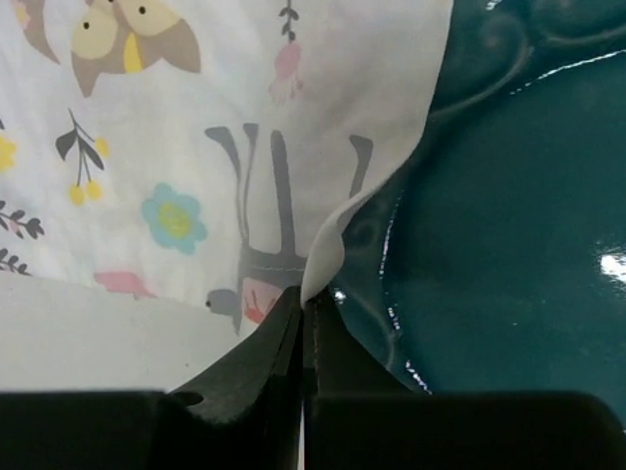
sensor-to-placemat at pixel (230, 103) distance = 16 cm
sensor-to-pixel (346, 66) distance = 14 cm
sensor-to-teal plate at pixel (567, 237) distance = 14 cm
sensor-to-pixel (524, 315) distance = 15 cm
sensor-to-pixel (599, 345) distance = 15 cm
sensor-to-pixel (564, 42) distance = 12 cm
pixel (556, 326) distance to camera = 15 cm
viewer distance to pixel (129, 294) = 22 cm
